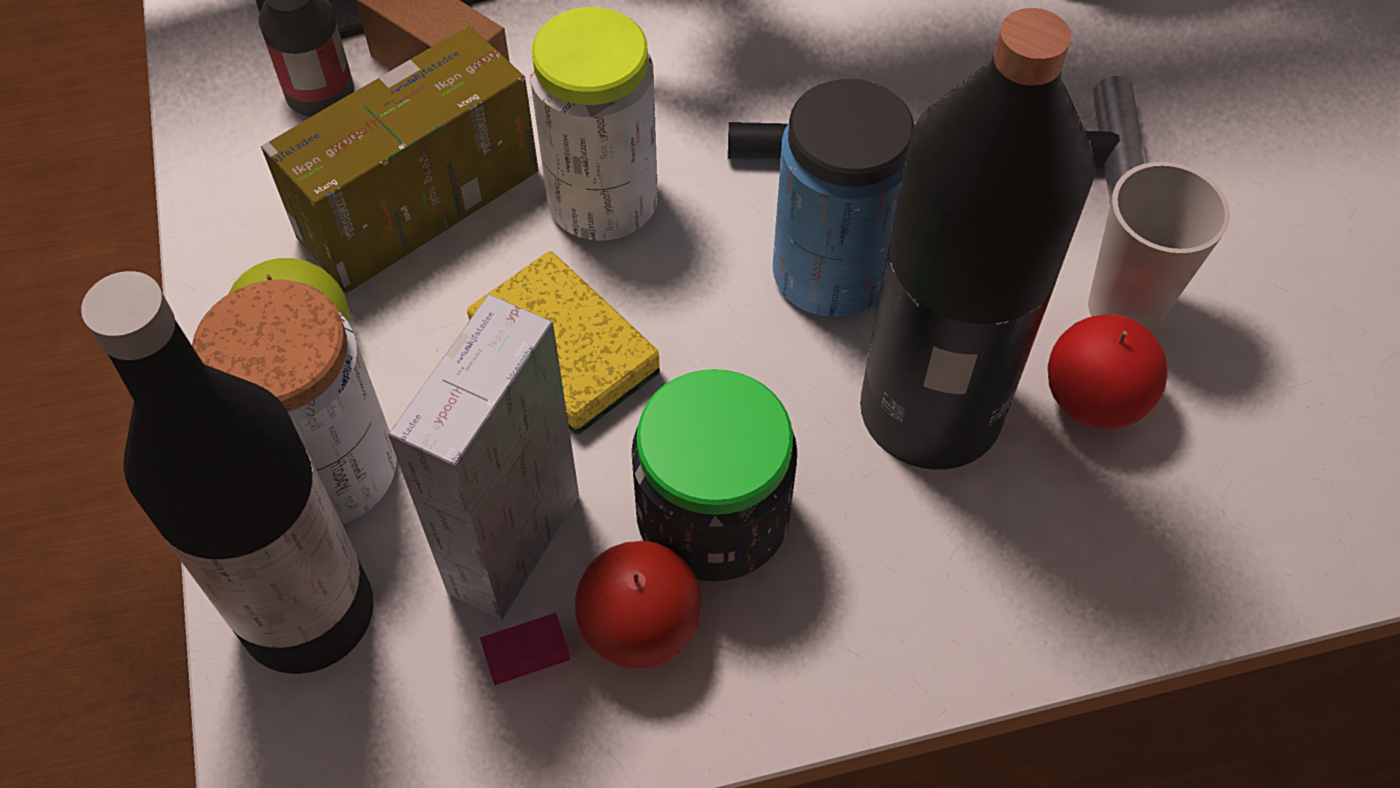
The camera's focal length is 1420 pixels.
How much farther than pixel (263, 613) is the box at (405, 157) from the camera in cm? 15.4
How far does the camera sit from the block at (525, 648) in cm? 77.0
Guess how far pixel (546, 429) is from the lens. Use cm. 73.7
